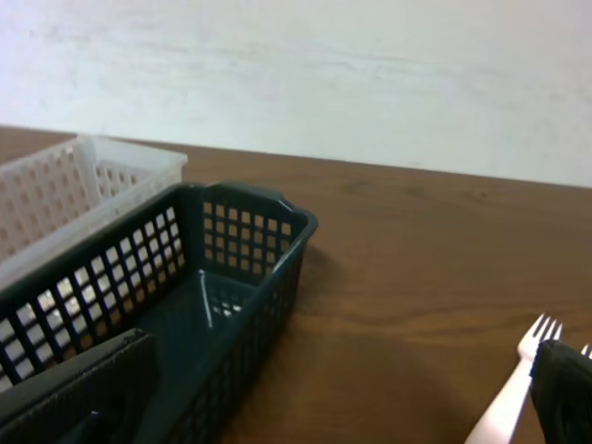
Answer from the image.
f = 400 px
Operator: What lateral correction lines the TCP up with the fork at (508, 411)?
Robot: Right: 11.5 centimeters.
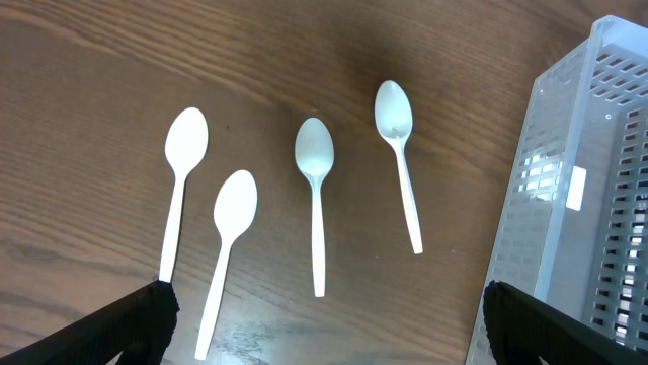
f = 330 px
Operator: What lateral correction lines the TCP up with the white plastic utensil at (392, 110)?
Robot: Right: 6.5 centimeters.
